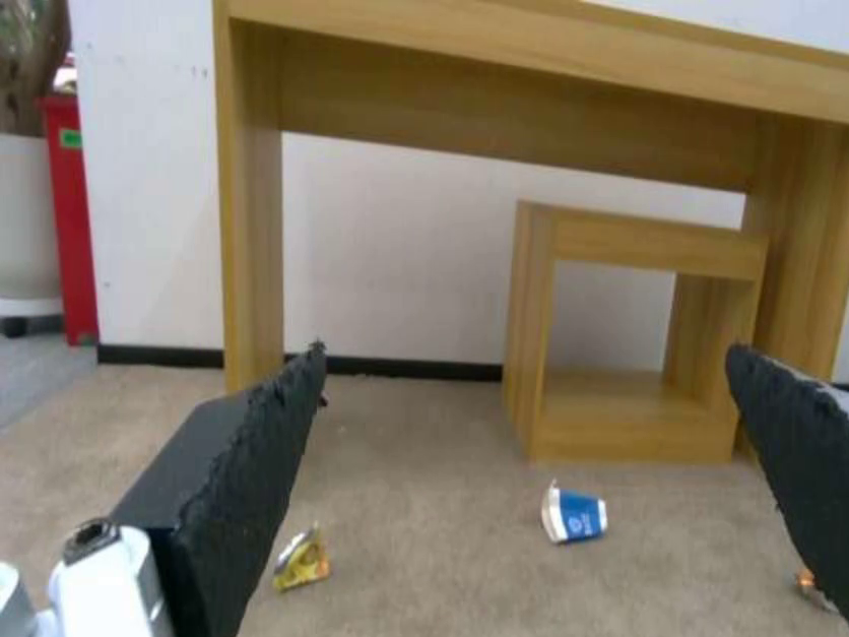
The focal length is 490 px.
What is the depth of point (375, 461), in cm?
114.3
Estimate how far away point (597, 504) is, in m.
0.980
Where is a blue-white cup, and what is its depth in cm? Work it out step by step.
Position in the image: (574, 513)
Opposite edges: (540, 507), (606, 530)
Span in pixels = √((606 − 540)² + (530 − 507)²) = 70 px
Real span ≈ 13.5 cm
Distance from the camera = focal length × real span / span in pixels = 490 × 13.5 / 70 = 94.5 cm
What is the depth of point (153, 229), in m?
1.408
